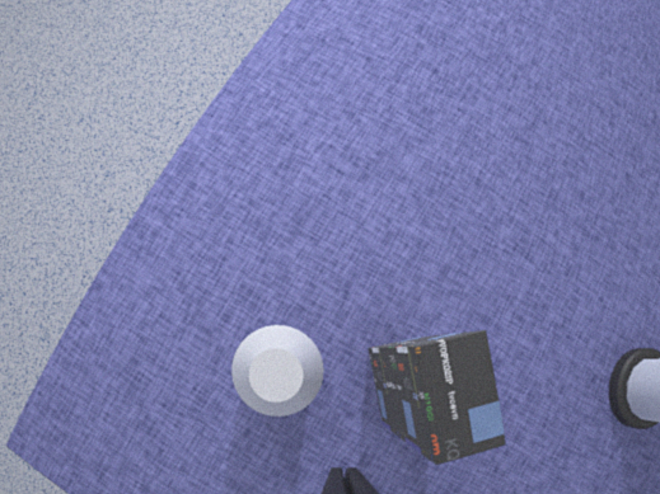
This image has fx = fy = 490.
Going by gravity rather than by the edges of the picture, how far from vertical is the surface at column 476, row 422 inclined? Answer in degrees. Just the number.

90

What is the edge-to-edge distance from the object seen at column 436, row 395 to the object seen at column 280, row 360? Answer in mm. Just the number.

52

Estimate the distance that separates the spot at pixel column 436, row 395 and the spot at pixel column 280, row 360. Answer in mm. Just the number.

96

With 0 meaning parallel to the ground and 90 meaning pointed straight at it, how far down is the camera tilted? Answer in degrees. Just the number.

77

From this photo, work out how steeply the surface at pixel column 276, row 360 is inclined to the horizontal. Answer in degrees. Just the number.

0

